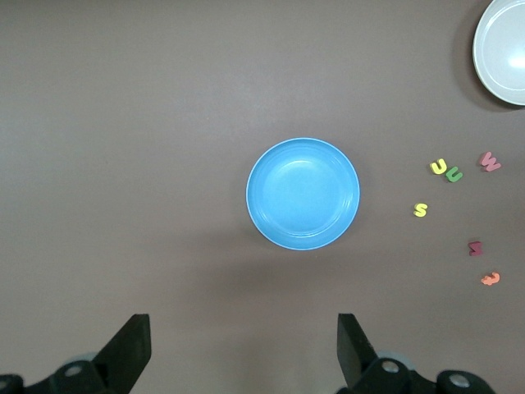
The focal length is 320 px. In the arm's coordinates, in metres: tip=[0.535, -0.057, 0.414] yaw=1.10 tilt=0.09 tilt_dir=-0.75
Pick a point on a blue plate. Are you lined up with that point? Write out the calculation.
Blue plate: at (303, 182)
Where the gripper would land: (265, 195)
Gap right in the image ≈ 0.070 m
Gap up in the image ≈ 0.022 m
Image right, in the arm's axes = (cos(yaw), sin(yaw)) = (cos(1.10), sin(1.10)) = (0.454, 0.891)
Image up, in the arm's axes = (-sin(yaw), cos(yaw)) = (-0.891, 0.454)
Move = gap right · image right + gap up · image up = 0.070 · (0.454, 0.891) + 0.022 · (-0.891, 0.454) = (0.012, 0.072) m
New position = tip + move = (0.535, -0.057) + (0.012, 0.072) = (0.547, 0.015) m
Length of the move = √(0.012² + 0.072²) = 0.073 m
Lined up (within 0.02 m)? 0.073 ≥ 0.02, so no
